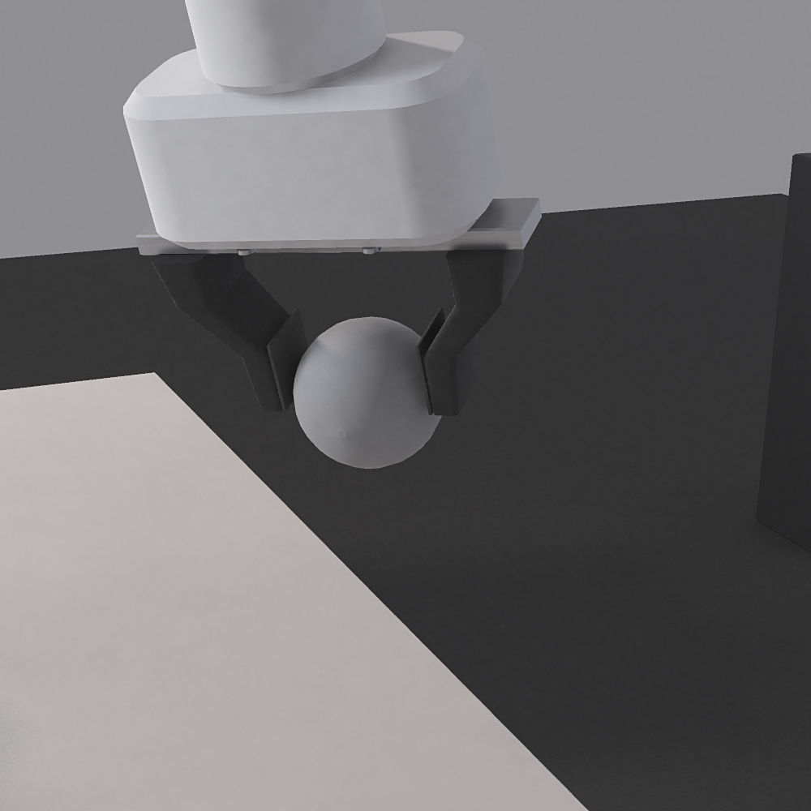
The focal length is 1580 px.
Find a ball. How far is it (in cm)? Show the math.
Pixel: (363, 393)
Opposite edges: (344, 321), (382, 466)
Size in pixels = √((382 − 344)² + (466 − 321)²) = 150 px
Real size ≈ 4.0 cm
Distance from the camera = focal length × real size ÷ size in pixels = 1580 × 4.0 ÷ 150 = 42.1 cm
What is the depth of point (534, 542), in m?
3.032
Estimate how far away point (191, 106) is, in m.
0.377
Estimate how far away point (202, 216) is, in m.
0.391
